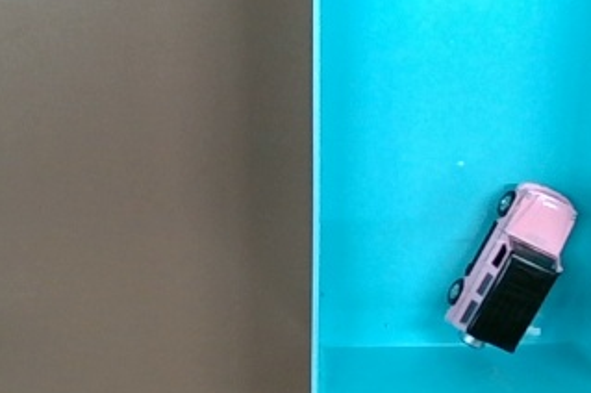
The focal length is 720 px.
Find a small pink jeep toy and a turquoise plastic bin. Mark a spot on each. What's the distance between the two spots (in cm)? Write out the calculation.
Small pink jeep toy: pixel (501, 293), depth ≈ 52.7 cm
Turquoise plastic bin: pixel (491, 58), depth ≈ 53.5 cm
Offset in the image plane ≈ 17.5 cm
Depth offset = 53.5 - 52.7 = 0.8 cm
Distance = √(offset in the image plane² + depth offset²) = √(17.5² + 0.8²) = 17.5 cm
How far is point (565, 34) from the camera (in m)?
0.530
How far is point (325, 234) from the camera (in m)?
0.567
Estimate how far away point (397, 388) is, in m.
0.532
